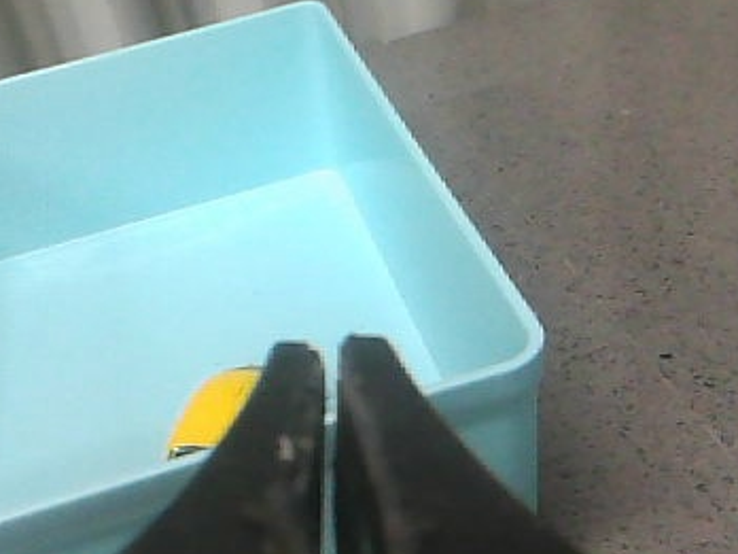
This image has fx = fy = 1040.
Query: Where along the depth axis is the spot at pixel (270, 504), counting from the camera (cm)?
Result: It's about 7.8cm away.
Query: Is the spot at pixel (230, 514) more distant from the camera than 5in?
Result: Nope
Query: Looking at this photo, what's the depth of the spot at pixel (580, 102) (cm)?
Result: 62.7cm or so.
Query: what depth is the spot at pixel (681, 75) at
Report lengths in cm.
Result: Somewhere near 63.8cm.
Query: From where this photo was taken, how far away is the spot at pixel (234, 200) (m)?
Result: About 0.585m from the camera.
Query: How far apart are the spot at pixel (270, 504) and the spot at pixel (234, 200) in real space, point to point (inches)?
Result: It comes to 20.3in.
